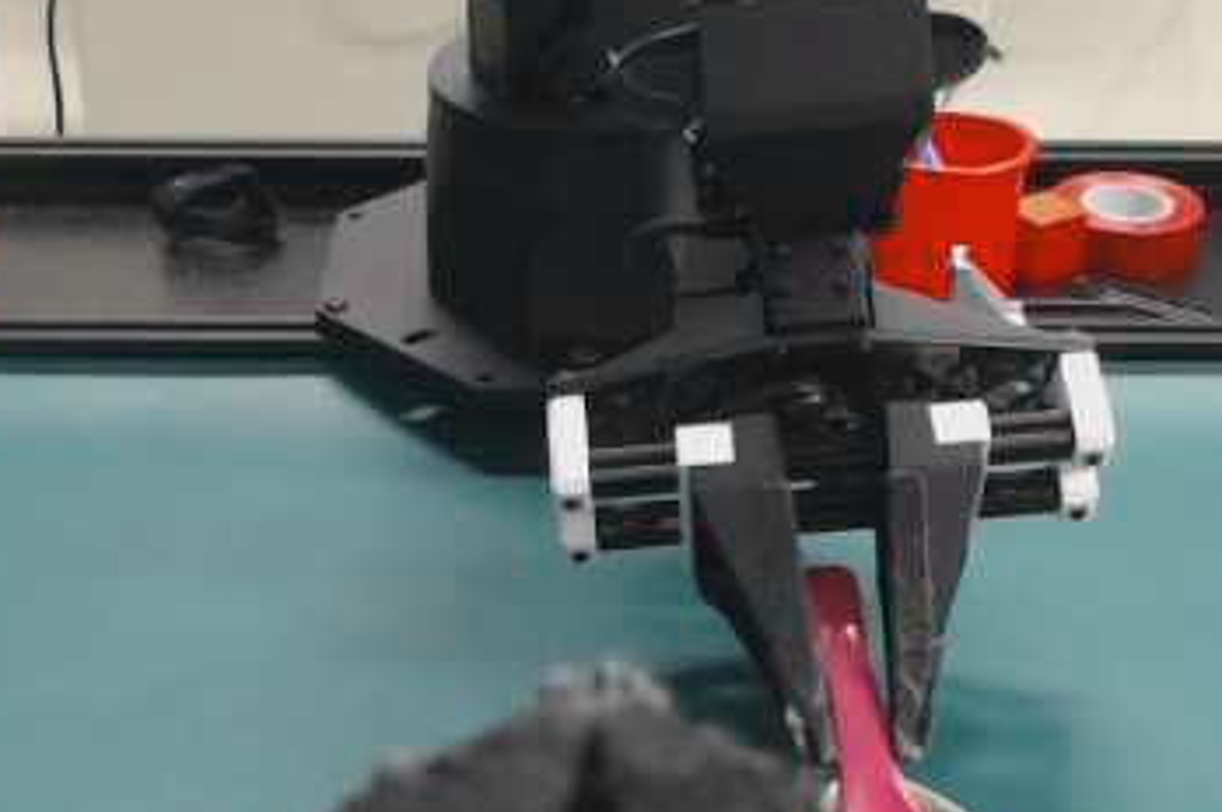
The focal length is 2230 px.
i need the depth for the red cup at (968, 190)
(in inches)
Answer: 31.9
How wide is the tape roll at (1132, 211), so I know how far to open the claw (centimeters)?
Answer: 4.6
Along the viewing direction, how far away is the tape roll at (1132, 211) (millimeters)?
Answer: 872
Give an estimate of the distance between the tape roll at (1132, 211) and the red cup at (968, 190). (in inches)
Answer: 3.8
